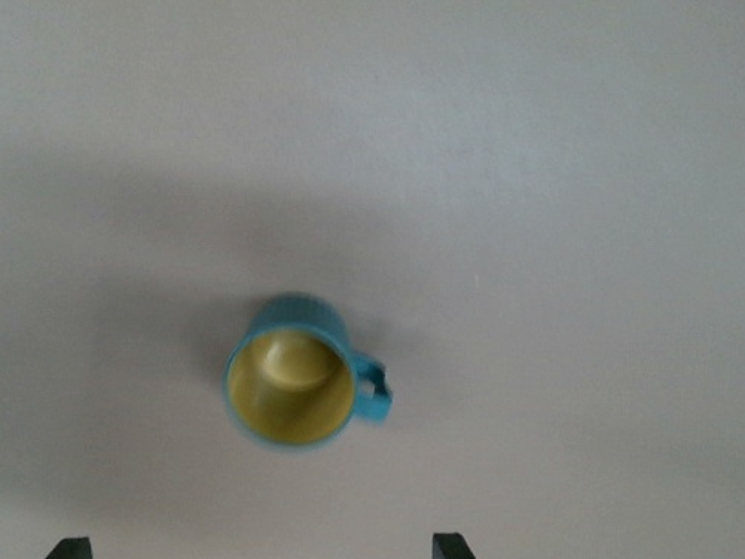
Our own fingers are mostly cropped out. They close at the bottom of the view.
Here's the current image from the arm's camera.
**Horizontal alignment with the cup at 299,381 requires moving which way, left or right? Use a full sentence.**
From the hand's current position, the cup at 299,381 is to the right.

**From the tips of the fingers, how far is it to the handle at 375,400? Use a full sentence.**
The straight-line distance between the gripper tips and the handle at 375,400 is 24.0 cm.

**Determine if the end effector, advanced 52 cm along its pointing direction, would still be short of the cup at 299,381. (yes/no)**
no

